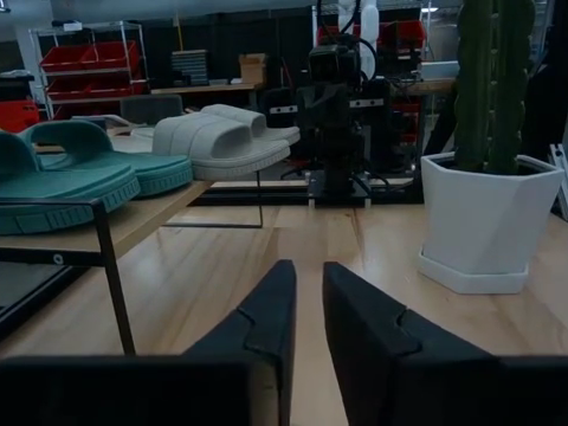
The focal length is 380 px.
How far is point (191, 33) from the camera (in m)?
4.975
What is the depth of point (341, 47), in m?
0.575
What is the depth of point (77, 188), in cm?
27.7
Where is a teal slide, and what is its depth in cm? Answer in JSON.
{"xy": [161, 170], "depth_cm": 35.1}
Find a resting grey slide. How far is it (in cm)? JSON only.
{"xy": [272, 136], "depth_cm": 50.4}
